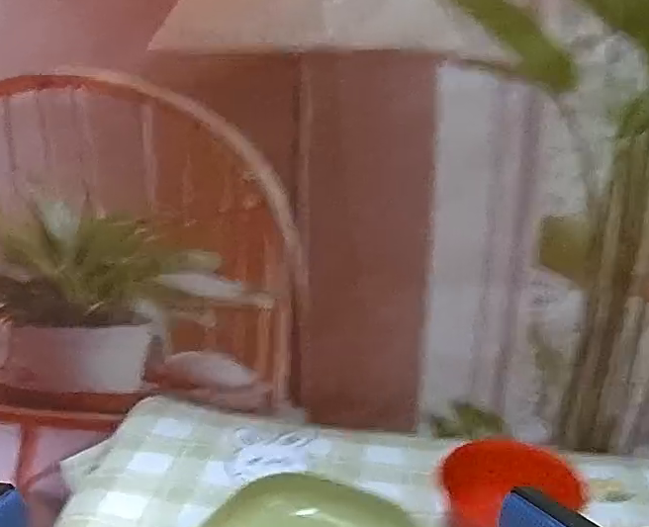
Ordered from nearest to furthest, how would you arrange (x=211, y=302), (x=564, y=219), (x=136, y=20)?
(x=136, y=20), (x=564, y=219), (x=211, y=302)

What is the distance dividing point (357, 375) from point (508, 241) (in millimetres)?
200

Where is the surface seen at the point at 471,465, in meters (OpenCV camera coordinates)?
(0.122, 0.163, 0.584)

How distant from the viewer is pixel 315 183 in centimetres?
62.8

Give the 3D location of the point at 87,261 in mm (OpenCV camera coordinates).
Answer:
(-221, -3, 669)

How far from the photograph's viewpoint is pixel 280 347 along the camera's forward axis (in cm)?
71.5

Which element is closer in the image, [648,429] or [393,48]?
[393,48]

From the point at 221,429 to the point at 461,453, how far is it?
240 mm

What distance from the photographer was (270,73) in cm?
58.5

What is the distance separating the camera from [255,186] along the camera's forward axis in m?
0.633

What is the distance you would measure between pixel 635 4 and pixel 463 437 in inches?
17.80

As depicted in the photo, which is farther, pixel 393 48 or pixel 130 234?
pixel 130 234

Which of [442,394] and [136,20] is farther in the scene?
[442,394]

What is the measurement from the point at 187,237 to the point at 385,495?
11.24 inches

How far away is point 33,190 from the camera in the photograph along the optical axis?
63.2 centimetres

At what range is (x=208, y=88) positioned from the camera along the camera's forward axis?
1.939 feet

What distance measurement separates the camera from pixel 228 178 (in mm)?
629

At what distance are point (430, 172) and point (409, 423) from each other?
0.269 metres

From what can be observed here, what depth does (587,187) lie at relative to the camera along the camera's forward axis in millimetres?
614

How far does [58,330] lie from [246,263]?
0.690 ft

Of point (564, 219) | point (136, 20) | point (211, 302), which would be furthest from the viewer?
point (211, 302)

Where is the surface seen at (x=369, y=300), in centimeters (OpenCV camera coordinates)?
(4.1, 3.3, 68.2)

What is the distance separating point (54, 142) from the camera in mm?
613
